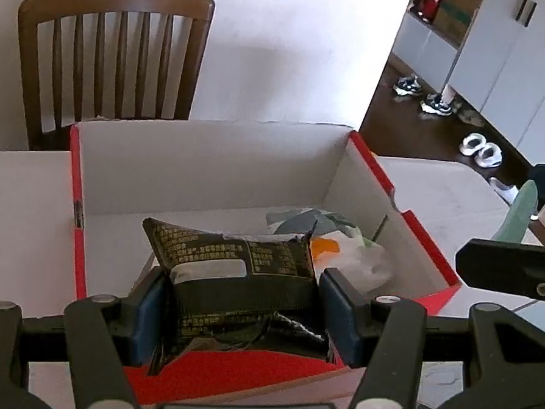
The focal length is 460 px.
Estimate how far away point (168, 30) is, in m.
1.043
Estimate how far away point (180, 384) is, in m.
0.281
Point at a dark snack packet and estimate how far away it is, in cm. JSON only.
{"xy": [241, 291], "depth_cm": 12.5}
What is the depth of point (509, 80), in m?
2.112
